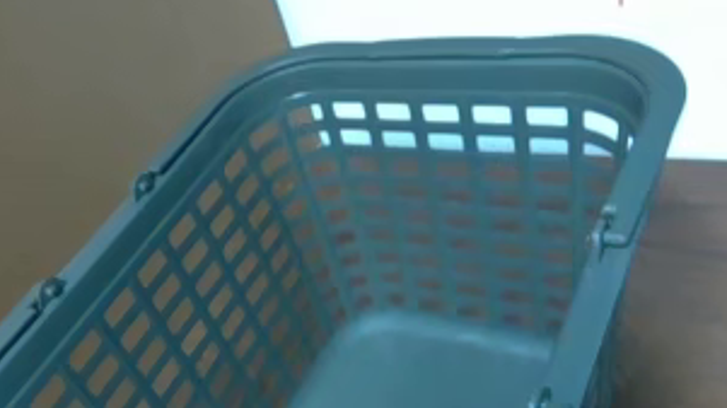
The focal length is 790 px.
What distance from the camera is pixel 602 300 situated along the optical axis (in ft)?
1.127

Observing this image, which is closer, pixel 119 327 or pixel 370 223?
pixel 119 327

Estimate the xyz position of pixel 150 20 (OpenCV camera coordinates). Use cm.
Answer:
(-18.9, -16.3, 68.6)

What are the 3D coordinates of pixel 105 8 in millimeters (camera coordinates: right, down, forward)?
(-215, -163, 638)

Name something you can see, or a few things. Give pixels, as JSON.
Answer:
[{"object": "grey mesh basket", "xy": [419, 404]}]

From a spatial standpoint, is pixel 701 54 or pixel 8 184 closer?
pixel 8 184

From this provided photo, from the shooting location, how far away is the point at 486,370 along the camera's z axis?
0.650 meters

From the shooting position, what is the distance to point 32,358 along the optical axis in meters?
0.402

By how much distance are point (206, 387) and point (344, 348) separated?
174 millimetres

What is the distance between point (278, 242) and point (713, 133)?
433 millimetres

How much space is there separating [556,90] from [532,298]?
0.193m

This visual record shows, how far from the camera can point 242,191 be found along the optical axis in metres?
0.577

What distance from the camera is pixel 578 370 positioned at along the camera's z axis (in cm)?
31.9

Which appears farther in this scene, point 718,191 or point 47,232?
point 718,191

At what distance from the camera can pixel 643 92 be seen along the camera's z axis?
0.439 metres

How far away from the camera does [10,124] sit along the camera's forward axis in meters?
0.558

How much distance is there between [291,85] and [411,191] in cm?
12.1

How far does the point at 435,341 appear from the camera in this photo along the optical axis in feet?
2.237
